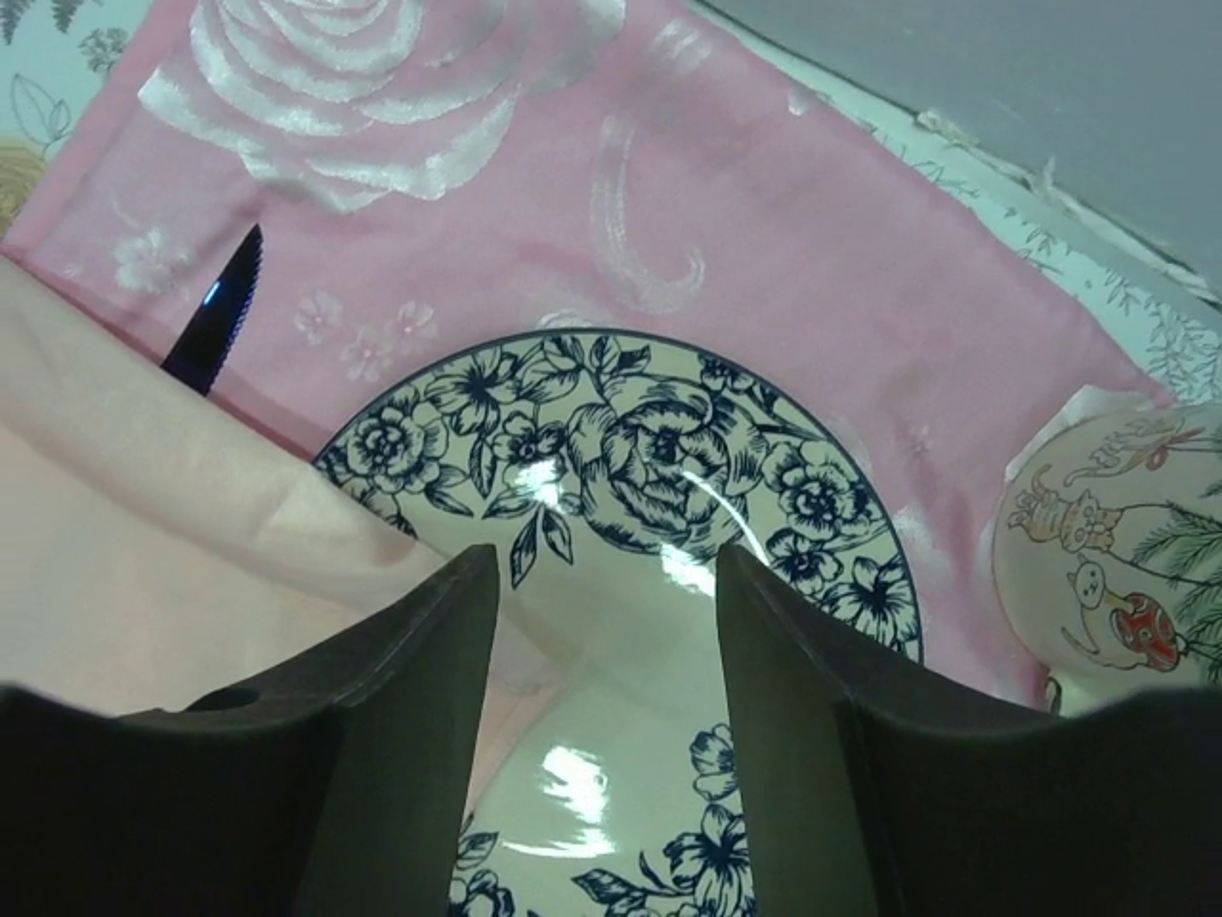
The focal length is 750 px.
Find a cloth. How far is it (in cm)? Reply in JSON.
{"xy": [464, 172], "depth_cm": 25.2}
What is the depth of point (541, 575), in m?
0.253
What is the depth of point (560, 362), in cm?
24.2
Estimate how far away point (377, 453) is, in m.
0.243
